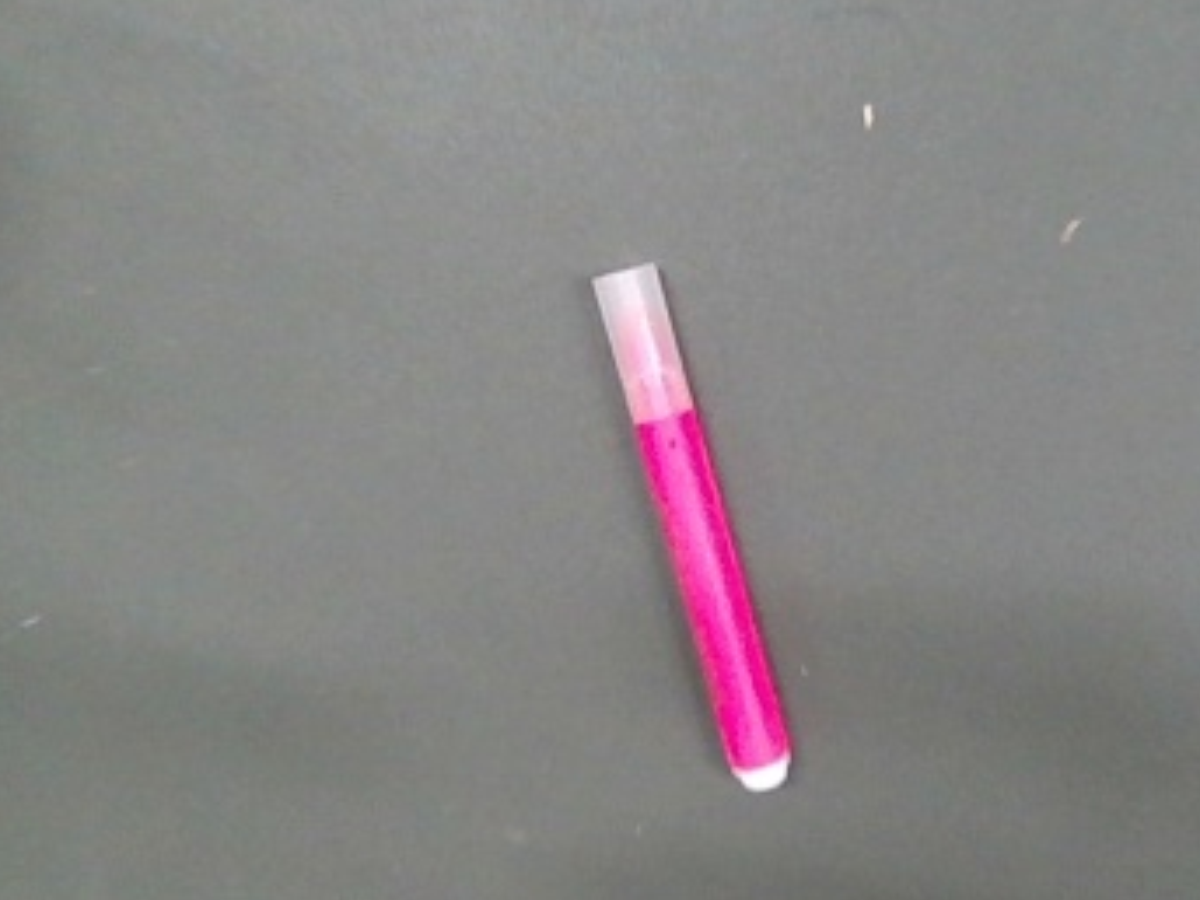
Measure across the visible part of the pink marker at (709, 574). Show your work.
Actual size: about 13.3 cm
Edge pixels: (623, 270), (769, 786)
Size in pixels = sqrt((769 - 623)^2 + (786 - 270)^2) = 536 px
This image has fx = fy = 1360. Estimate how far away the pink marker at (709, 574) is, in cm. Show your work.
Distance = focal length * actual size / size in pixels = 1360 * 13.3 / 536 = 33.7 cm
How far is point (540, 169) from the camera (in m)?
0.317
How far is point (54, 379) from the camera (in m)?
0.331
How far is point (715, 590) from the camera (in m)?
0.333
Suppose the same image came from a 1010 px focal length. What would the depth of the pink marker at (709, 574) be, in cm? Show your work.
Distance = focal length * actual size / size in pixels = 1010 * 13.3 / 536 = 25.1 cm
